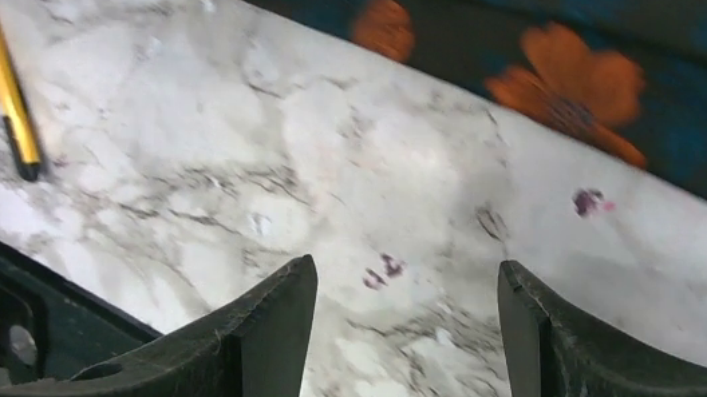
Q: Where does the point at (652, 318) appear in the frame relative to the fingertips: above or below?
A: In the frame, the point at (652, 318) is below the fingertips.
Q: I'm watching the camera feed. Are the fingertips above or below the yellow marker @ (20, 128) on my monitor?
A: The fingertips appear below the yellow marker @ (20, 128) in the picture.
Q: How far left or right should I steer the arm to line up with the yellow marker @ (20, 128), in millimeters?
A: I'd say 221mm left.
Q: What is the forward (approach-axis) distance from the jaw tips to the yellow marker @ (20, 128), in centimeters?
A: Roughly 14.2cm ahead of the tips.
